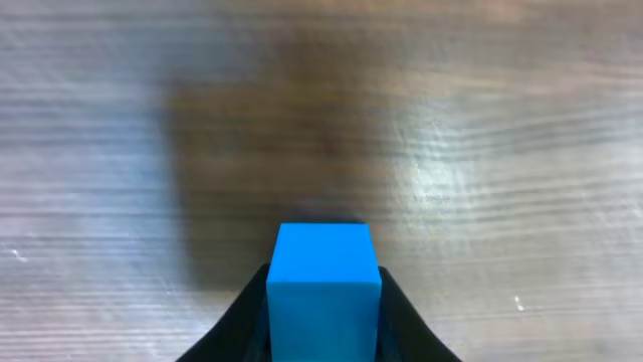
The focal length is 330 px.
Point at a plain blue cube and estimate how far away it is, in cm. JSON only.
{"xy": [325, 282], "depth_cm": 7.2}
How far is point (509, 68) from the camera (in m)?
0.08
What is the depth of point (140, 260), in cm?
10.1
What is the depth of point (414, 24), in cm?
7.8
